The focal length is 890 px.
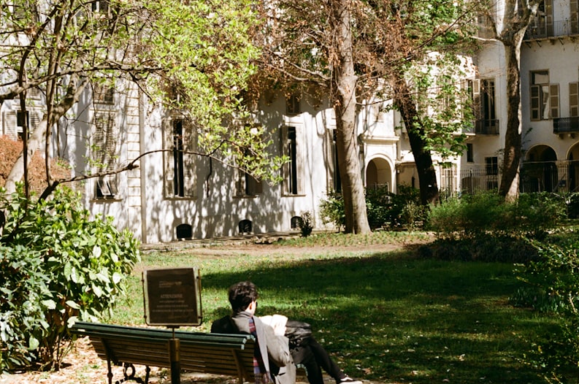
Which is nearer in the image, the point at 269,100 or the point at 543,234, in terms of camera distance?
the point at 543,234

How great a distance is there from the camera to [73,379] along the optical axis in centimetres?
855

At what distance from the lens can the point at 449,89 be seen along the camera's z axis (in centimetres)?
2949

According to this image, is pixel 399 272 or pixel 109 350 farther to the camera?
pixel 399 272

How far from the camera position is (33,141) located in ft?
36.8

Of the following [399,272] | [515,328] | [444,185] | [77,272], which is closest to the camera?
[77,272]

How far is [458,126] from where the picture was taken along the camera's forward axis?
3023cm

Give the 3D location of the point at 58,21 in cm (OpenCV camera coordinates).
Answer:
(-255, -188, 982)

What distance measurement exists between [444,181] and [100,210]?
72.4ft

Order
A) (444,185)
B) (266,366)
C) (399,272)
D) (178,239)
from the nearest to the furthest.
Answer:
1. (266,366)
2. (399,272)
3. (178,239)
4. (444,185)

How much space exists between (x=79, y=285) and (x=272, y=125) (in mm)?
26601

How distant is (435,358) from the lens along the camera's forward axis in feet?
30.9

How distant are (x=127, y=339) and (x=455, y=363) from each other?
11.5 ft

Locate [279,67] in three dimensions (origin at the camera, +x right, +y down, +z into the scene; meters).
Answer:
(-0.29, -3.51, 25.13)

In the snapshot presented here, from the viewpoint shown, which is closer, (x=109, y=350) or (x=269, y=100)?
(x=109, y=350)

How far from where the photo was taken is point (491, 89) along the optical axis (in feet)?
163

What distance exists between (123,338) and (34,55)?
5287mm

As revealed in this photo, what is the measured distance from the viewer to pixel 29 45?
882 cm

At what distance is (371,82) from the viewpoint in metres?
26.7

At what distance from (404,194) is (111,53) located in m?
16.6

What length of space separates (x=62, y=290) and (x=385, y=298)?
6.83 meters

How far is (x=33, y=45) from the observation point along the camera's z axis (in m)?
9.19

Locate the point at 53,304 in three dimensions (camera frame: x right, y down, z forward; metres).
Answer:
(-2.04, 0.98, 7.74)
